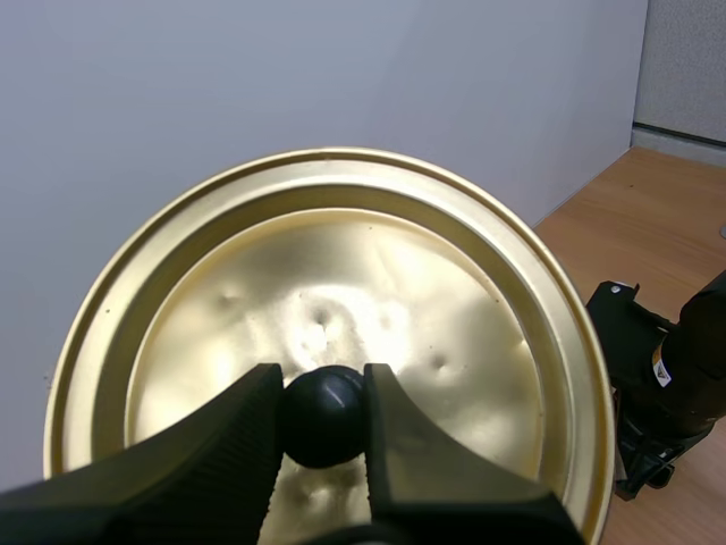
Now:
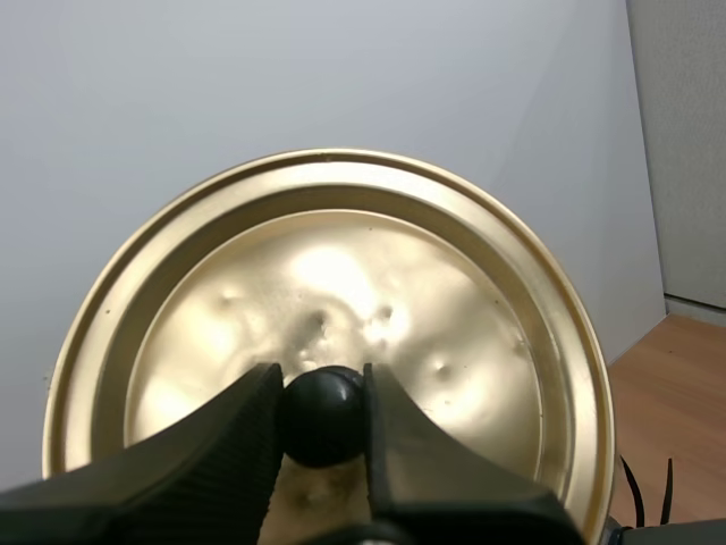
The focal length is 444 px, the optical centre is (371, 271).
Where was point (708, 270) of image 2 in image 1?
[692, 89]
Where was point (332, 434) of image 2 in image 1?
moved
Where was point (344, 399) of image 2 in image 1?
moved
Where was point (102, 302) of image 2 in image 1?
moved
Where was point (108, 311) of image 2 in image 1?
moved
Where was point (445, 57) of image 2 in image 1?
out of view
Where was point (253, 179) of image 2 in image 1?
moved
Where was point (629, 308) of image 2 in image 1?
[595, 135]
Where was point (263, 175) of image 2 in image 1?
moved
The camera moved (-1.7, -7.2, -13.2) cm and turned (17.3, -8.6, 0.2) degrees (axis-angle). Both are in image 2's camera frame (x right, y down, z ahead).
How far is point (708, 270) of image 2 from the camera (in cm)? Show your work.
In image 1: (692, 89)
Lens distortion: small
With the camera's turn undone = (692, 89) rotated by (-17.3, 8.6, -0.2) degrees = (774, 218)
Shift in x = 774 - 708 = 66 px
Pixels from centre = 774 - 371 = 403 px
Depth = (focal length * move right - pixels from centre * move ahead) / shift = (444 * (-1.7) - 403 * (-13.2)) / 66 = (-754.8 - (-5319.6)) / 66 = 4564.8 / 66 = 69.2 cm
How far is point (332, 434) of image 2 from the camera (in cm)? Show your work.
In image 1: it moved, so can't triangulate
Depth ≈ 11.6 cm
